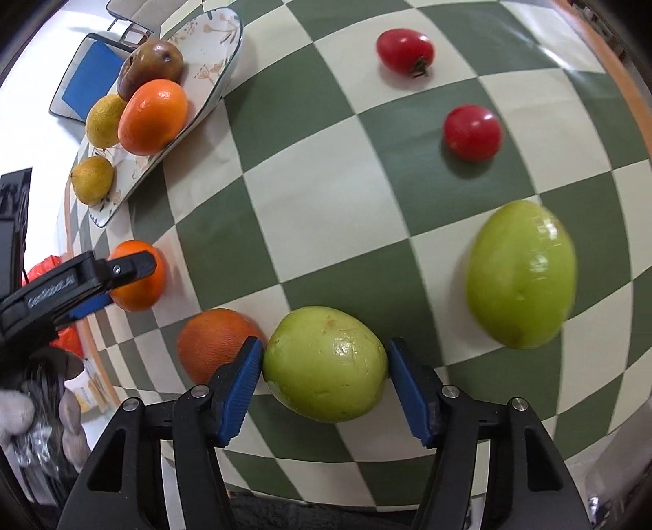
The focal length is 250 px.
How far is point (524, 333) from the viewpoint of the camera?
0.253ft

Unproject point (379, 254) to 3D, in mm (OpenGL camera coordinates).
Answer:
(29, 12, -126)

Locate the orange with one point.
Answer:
(140, 285)

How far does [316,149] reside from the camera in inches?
5.01

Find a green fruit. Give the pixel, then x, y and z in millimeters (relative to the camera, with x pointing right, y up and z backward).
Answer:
(326,362), at (1, -33, -94)

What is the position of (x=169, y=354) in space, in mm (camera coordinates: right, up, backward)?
(-151, -77, -205)

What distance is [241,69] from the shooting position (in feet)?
0.44

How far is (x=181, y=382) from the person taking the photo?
8.15 inches

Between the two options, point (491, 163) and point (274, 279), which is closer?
point (491, 163)

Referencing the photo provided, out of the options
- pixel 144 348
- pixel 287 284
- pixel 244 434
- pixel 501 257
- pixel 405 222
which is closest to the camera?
pixel 501 257

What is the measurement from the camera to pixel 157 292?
0.16 metres

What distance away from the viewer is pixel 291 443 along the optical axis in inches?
6.69

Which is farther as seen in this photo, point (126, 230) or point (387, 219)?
point (126, 230)

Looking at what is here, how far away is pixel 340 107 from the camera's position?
0.12 meters

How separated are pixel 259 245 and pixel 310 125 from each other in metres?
0.08

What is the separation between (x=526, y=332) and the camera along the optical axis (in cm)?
7.6

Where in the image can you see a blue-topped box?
[87,82]

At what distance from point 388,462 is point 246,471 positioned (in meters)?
0.16

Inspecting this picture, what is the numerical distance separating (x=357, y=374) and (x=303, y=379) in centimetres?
2.1

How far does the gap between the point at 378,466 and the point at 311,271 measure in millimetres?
155
